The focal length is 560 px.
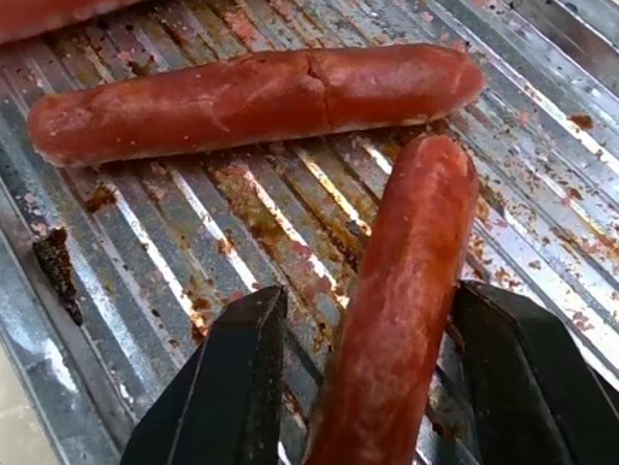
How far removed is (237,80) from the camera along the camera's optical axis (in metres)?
0.12

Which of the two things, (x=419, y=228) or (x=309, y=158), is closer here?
(x=419, y=228)

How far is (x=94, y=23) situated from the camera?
0.15 metres

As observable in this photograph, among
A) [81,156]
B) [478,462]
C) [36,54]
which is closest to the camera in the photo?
[478,462]

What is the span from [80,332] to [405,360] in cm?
6.6

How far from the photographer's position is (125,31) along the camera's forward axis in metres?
0.15

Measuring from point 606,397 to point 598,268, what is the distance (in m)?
0.06

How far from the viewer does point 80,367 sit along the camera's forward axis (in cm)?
10.9

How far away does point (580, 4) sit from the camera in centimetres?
13.8

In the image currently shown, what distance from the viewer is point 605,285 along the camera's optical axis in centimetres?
10.9

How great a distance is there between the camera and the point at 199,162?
129 millimetres

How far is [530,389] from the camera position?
66mm

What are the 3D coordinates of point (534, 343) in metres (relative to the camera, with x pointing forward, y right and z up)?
(0.071, 0.029, -0.015)

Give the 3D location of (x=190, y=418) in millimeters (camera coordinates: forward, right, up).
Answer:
(65, -14, -22)

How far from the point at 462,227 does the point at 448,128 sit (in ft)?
0.11

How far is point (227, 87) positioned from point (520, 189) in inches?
2.60

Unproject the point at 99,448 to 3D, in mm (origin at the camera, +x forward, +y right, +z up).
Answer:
(100, -37, -39)

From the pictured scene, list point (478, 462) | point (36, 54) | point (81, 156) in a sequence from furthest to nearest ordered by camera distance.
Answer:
point (36, 54) → point (81, 156) → point (478, 462)

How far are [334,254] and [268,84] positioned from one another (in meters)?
0.04

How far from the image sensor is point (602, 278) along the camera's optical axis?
109 millimetres

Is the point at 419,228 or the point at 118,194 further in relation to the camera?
the point at 118,194

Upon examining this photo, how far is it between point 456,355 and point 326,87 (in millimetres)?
60
